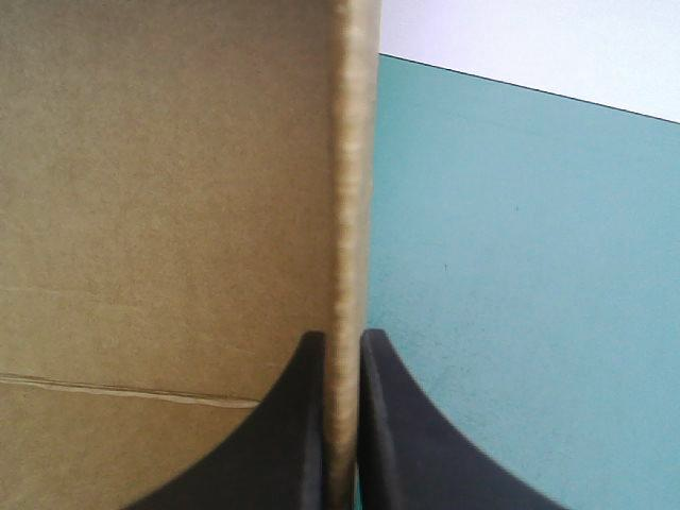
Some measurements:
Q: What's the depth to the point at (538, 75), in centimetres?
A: 54.0
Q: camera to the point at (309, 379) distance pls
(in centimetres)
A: 9.4
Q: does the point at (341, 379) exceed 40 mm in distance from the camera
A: Yes.
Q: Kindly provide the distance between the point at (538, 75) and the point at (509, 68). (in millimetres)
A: 29
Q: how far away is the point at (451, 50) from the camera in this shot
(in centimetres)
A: 56.1
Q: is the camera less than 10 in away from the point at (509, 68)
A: No.
